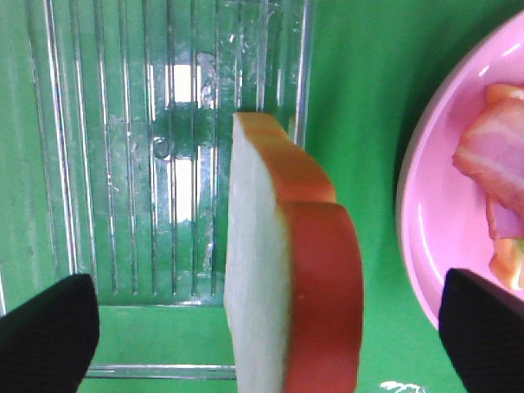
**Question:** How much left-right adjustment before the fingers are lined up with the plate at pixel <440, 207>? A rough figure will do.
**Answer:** 9cm to the right.

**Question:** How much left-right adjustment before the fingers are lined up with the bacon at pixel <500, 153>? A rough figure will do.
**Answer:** 11cm to the right.

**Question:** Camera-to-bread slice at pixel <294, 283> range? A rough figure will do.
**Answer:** Roughly 10cm.

